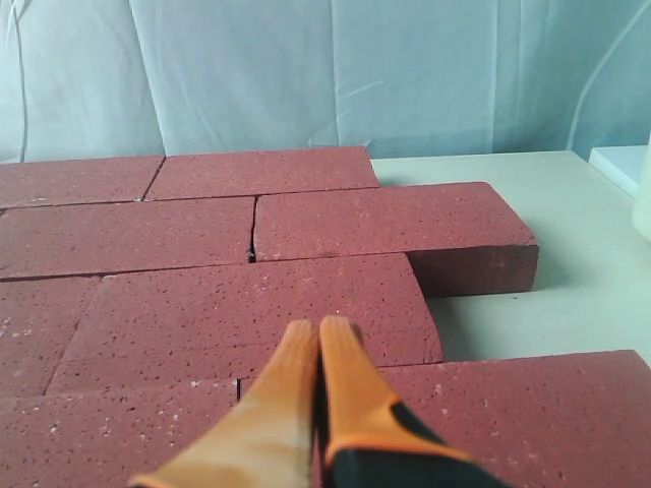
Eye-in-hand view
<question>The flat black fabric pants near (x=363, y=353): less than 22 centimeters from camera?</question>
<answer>I don't see the flat black fabric pants anywhere in the frame.</answer>
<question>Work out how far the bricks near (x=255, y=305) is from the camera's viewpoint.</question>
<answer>35.1 centimeters</answer>
